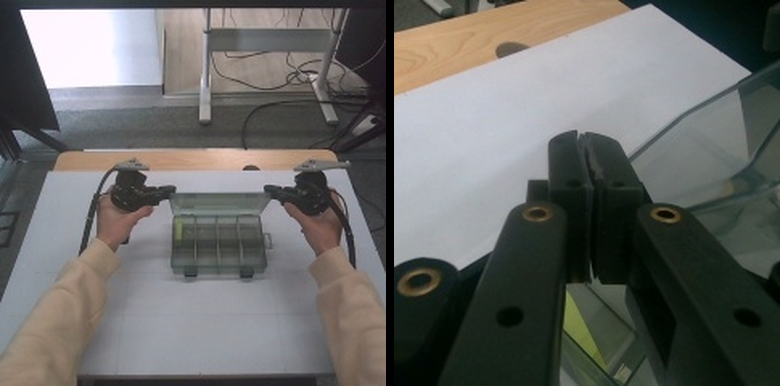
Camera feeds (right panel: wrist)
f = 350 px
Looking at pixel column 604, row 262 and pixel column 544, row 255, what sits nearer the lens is pixel column 544, row 255.
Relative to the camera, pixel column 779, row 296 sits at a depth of 2.6 in.
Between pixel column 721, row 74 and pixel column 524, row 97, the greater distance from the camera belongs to pixel column 721, row 74.
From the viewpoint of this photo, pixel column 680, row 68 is 16.9 in away.
